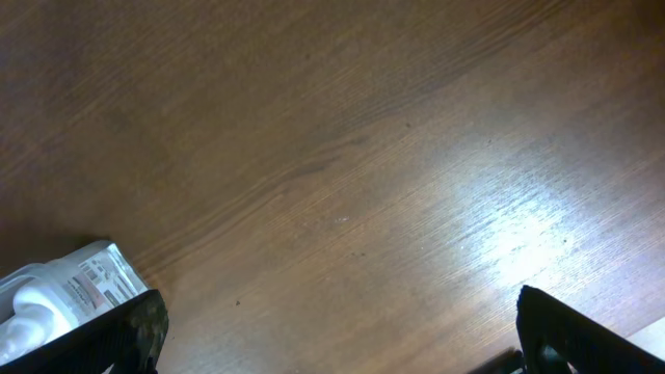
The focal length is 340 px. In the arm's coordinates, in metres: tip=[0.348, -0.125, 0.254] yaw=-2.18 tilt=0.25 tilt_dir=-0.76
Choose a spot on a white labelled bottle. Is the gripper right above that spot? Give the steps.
White labelled bottle: pixel (62, 296)
Going straight down, the gripper lands at: (321, 174)
Gap right in the picture: about -0.209 m
Gap up in the picture: about -0.086 m
Picture right, in the arm's axes = (cos(yaw), sin(yaw)) = (cos(-2.18), sin(-2.18)) = (-0.572, -0.820)
Picture up, in the arm's axes = (-sin(yaw), cos(yaw)) = (0.820, -0.572)
Move = gap right * picture right + gap up * picture up = -0.209 * (-0.572, -0.820) + (-0.086) * (0.820, -0.572) = (0.049, 0.221) m
Goal = tip + move = (0.348, -0.125) + (0.049, 0.221) = (0.397, 0.096) m
Distance to move = sqrt(0.049^2 + 0.221^2) = 0.226 m
Lined up (within 0.02 m)? 0.226 >= 0.02, so no
